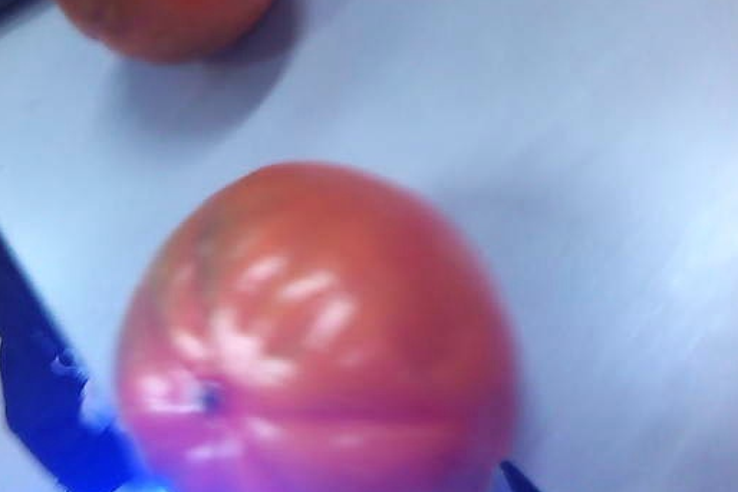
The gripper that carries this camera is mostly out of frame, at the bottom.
[request] Align with the orange near <316, 359>: left or right? Use a full sentence.
[reply] For alignment with the orange near <316, 359>, the direction of travel is right.
[request] How deep is the orange near <316, 359> relative to the fingertips, in the gripper's pointing direction (centimeters)? Use a full sentence.
[reply] The along-axis distance from the fingertips to the orange near <316, 359> works out to 1.4 cm.
